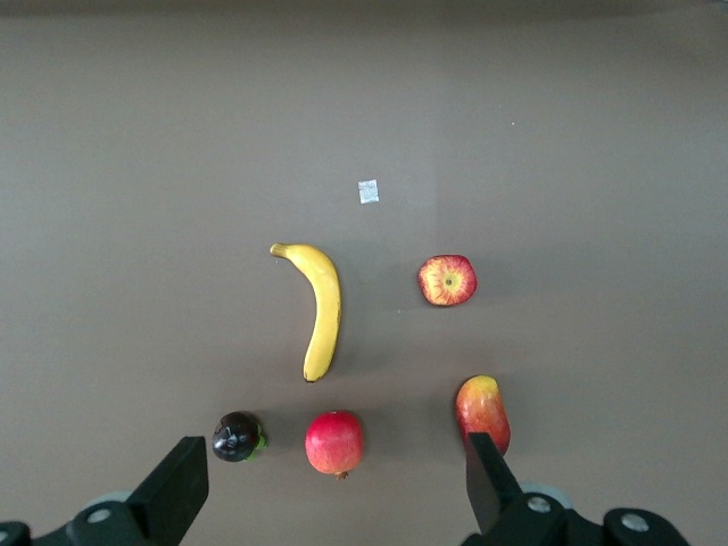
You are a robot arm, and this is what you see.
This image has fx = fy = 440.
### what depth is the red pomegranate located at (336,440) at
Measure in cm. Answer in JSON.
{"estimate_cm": 55.6}

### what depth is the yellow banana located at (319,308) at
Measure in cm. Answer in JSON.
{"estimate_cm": 57.9}

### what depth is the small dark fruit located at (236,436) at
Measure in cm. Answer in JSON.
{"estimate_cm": 56.9}

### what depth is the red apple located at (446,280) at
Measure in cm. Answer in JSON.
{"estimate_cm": 54.9}

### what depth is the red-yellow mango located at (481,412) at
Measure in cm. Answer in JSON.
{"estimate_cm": 56.1}

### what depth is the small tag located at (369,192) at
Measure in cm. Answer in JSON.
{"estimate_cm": 59.9}

